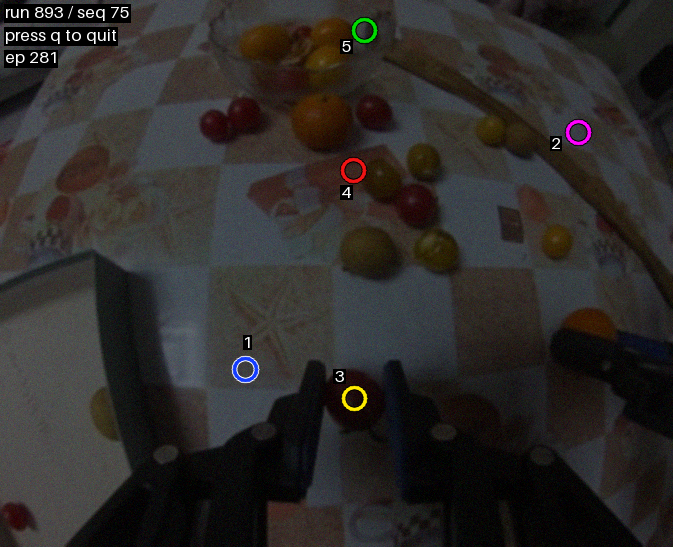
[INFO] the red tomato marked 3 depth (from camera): 0.107 m
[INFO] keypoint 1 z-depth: 0.152 m
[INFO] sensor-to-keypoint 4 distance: 0.191 m
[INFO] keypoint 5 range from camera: 0.204 m
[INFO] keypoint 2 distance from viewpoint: 0.241 m
